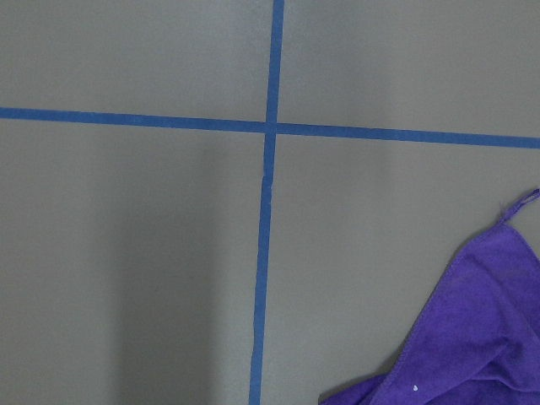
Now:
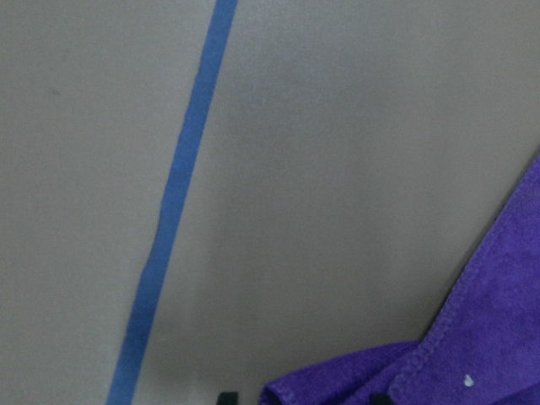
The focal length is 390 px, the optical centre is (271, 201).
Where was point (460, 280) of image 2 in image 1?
[410, 337]
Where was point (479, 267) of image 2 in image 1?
[421, 327]
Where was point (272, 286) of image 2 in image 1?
[314, 354]
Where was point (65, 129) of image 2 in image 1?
[198, 296]
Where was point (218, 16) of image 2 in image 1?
[259, 218]
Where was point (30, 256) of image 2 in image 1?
[198, 361]
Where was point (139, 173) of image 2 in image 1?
[238, 311]
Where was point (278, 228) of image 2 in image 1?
[312, 325]
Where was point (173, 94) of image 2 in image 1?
[246, 267]
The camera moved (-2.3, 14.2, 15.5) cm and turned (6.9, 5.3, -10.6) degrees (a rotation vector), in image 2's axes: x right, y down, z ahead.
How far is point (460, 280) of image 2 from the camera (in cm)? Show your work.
Same point in image 1: (410, 337)
Lens distortion: small
Corrected for the turn = (410, 337) rotated by (-6.9, -5.3, 10.6) degrees = (345, 409)
Shift in y = 409 - 280 = 129 px
Pixels from centre = 409 - 201 = 208 px
Depth = (focal length * move down - pixels from centre * move ahead) / shift = (390 * 14.2 - 208 * 15.5) / 129 = (5538 - 3224) / 129 = 2314 / 129 = 17.9 cm
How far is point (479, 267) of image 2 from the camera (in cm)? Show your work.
Same point in image 1: (421, 327)
Lens distortion: small
Corrected for the turn = (421, 327) rotated by (-6.9, -5.3, 10.6) degrees = (357, 400)
Shift in y = 400 - 267 = 133 px
Pixels from centre = 400 - 201 = 199 px
Depth = (focal length * move down - pixels from centre * move ahead) / shift = (390 * 14.2 - 199 * 15.5) / 133 = (5538 - 3084.5) / 133 = 2453.5 / 133 = 18.4 cm
